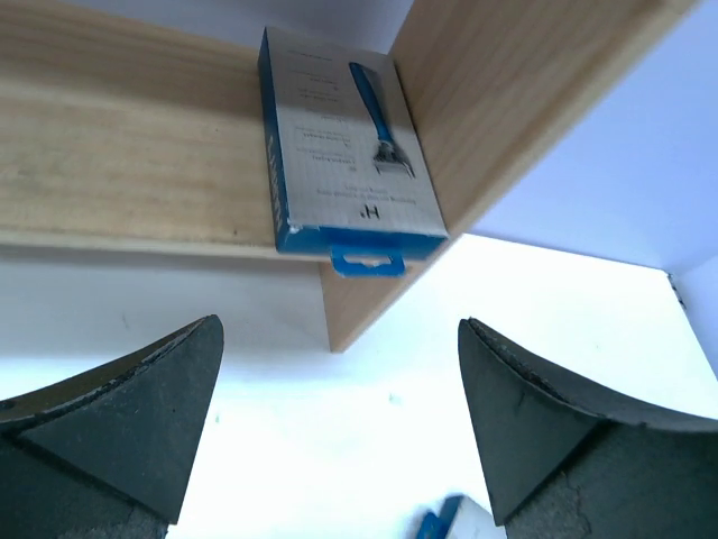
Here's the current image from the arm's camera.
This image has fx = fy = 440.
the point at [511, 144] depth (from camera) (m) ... 0.25
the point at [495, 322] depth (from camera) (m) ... 0.62
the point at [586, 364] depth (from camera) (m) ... 0.64
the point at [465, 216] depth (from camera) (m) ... 0.29
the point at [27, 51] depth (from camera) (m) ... 0.29
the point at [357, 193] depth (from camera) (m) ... 0.29
